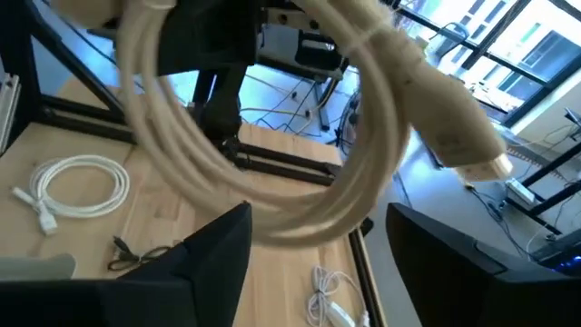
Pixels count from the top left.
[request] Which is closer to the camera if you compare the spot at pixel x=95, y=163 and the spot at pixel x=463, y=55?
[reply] The spot at pixel x=95, y=163
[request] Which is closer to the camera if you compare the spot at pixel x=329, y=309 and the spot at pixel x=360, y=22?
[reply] The spot at pixel x=360, y=22
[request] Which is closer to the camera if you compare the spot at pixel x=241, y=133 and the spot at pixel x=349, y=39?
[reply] The spot at pixel x=349, y=39
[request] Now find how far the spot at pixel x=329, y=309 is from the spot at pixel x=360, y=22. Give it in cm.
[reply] 57.2 cm
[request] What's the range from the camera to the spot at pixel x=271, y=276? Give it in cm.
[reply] 59.2 cm
